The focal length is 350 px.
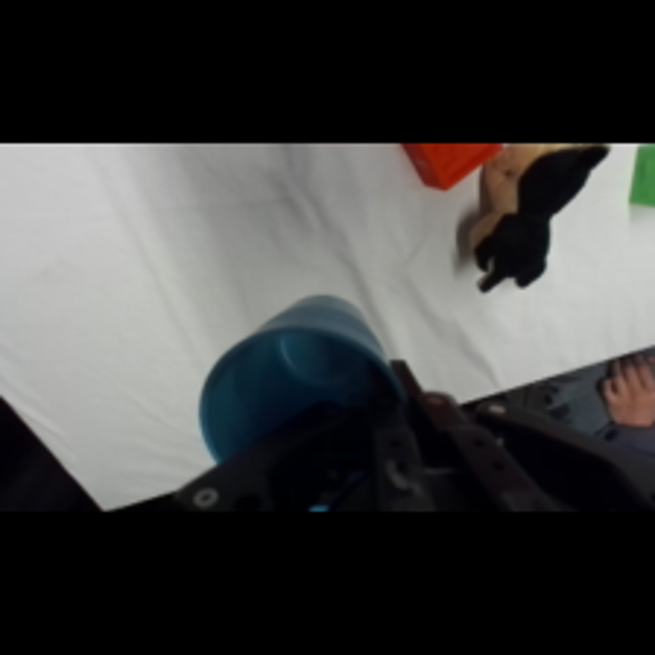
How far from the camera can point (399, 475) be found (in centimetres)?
7.9

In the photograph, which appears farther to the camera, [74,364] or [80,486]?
[80,486]

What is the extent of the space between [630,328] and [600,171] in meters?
0.20

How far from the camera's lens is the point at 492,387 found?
45.8 cm

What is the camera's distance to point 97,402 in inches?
16.82

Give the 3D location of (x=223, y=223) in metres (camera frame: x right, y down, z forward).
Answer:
(-0.103, -0.107, 0.347)

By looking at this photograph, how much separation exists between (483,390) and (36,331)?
528 mm

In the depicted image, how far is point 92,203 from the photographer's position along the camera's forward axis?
33.0 centimetres

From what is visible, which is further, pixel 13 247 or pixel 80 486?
pixel 80 486

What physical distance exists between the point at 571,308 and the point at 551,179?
19.1 cm

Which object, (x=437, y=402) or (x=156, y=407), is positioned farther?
(x=156, y=407)

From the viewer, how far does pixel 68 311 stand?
37.4 cm

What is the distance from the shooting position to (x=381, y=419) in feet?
0.34

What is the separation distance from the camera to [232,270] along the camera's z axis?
14.47 inches

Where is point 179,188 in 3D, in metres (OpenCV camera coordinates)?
(-0.139, -0.134, 0.331)

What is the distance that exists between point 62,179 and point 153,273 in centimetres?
10.8

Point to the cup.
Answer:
(296, 384)

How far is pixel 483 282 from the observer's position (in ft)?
1.08

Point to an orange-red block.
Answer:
[448, 162]
